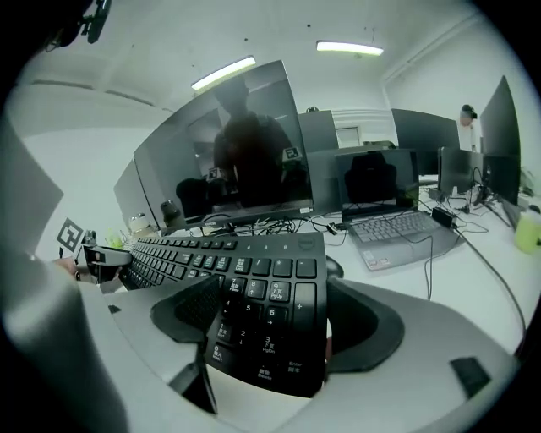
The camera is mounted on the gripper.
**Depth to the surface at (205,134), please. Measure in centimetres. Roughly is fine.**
Looks like 27 cm.

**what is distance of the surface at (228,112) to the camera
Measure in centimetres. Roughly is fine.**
24 cm or so.

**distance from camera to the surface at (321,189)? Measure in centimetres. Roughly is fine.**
That's 47 cm.

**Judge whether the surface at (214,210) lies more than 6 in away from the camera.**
Yes

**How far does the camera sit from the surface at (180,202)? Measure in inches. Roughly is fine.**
It's 15 in away.

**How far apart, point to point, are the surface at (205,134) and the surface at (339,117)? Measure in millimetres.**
roughly 3578 mm

